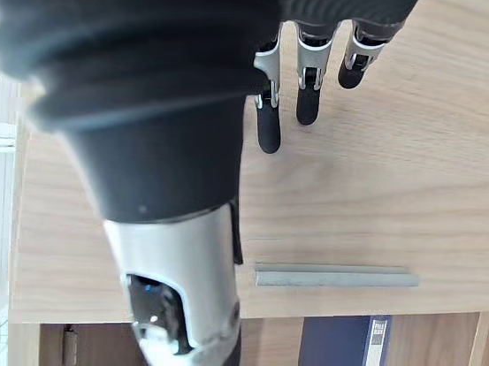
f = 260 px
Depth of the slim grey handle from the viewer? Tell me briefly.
200 millimeters, roughly.
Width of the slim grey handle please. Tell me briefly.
Somewhere near 15 millimeters.
